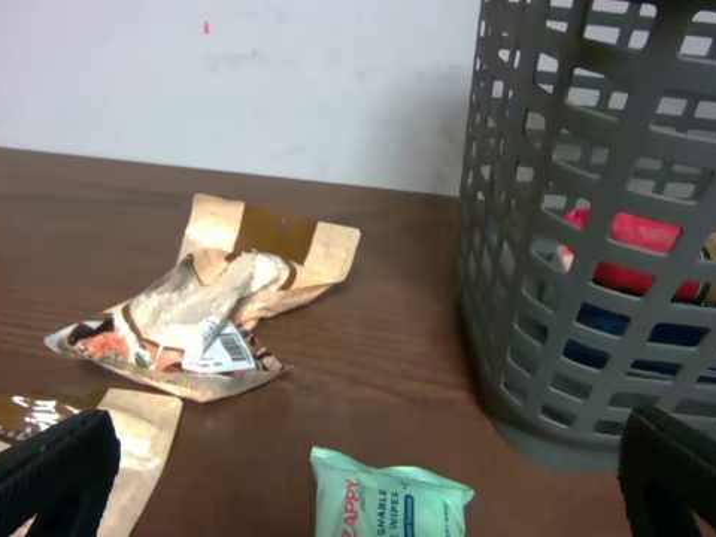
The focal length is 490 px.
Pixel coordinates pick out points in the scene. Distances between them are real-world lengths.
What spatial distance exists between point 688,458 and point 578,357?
0.17m

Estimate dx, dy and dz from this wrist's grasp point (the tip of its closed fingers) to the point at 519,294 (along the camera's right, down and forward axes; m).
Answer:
(0.082, -0.021, 0.142)

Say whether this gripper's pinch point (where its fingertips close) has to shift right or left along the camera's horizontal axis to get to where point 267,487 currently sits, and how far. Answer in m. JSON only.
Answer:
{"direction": "left", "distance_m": 0.046}

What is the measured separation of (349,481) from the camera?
0.23 m

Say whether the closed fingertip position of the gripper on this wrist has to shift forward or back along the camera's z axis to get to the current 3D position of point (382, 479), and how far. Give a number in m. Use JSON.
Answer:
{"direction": "forward", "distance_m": 0.140}

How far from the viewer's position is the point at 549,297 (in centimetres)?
23.3

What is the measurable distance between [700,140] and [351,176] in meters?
0.48

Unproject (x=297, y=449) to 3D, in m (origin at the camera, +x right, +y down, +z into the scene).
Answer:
(-0.035, 0.106, 0.281)

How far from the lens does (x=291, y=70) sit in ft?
1.79

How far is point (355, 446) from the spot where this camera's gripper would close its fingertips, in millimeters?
206

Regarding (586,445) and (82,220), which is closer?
(586,445)

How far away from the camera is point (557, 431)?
0.860 feet

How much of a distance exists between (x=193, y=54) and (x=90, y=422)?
548 millimetres

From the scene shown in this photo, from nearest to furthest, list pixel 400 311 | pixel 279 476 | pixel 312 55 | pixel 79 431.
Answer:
pixel 79 431 < pixel 279 476 < pixel 400 311 < pixel 312 55

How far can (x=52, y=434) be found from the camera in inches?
3.14

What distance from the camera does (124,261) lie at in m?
0.42

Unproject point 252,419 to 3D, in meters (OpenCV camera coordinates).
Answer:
(-0.065, 0.093, 0.295)

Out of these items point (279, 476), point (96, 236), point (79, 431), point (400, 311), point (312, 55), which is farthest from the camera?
point (312, 55)

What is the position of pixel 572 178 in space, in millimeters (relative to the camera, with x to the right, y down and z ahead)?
(82, -35, 188)

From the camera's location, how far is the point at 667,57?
0.14m

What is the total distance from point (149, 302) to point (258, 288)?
3.10 inches

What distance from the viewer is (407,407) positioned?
0.32 metres

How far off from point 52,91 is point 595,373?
0.65 m

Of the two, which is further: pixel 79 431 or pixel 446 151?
pixel 446 151

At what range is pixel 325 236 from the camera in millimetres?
403

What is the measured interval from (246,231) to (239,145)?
0.22 metres

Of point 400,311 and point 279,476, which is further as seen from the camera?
point 400,311
